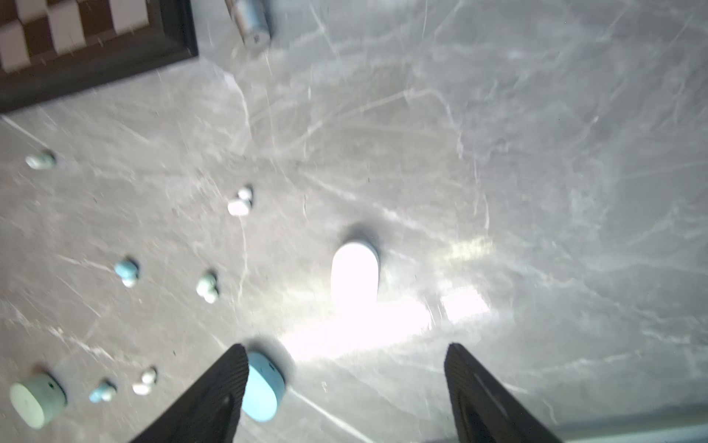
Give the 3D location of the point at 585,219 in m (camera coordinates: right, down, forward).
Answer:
(0.190, 0.004, 0.197)

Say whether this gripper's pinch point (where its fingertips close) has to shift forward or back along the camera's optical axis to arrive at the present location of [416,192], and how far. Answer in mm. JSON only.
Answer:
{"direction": "forward", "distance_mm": 125}

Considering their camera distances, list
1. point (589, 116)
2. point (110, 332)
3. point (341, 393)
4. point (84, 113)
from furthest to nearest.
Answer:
point (110, 332), point (84, 113), point (341, 393), point (589, 116)

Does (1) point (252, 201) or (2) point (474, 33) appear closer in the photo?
(2) point (474, 33)

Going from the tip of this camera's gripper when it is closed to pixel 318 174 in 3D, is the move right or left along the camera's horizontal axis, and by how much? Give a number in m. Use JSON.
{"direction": "left", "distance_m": 0.025}

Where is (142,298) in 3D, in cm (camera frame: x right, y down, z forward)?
(-23.5, 9.1, 28.6)

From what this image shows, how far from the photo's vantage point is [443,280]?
8.71 inches

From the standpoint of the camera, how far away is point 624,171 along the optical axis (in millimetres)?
189

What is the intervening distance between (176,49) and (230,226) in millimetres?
167

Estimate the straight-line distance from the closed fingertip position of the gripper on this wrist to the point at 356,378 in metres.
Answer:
0.181

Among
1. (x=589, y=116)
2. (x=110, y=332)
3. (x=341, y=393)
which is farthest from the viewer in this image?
(x=110, y=332)

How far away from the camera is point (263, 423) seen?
27.0 cm

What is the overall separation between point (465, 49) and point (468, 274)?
0.176 m

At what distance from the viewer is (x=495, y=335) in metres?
0.217

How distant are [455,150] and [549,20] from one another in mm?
111

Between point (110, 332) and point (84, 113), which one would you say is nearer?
point (84, 113)

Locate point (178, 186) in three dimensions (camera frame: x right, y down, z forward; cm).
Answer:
(-17.9, -2.7, 26.5)

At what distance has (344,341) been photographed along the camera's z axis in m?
0.244

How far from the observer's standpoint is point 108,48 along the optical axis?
8.88 inches

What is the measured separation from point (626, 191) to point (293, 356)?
317 millimetres

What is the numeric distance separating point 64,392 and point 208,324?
0.247m

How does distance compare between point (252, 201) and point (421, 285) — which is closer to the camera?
point (421, 285)

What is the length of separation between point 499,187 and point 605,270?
10.1 centimetres

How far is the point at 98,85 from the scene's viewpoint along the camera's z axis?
0.887ft

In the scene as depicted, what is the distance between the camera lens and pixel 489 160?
8.11 inches

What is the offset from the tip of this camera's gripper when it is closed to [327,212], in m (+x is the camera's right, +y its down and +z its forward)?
(-0.017, -0.052, 0.142)

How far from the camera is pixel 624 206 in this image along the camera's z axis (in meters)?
0.191
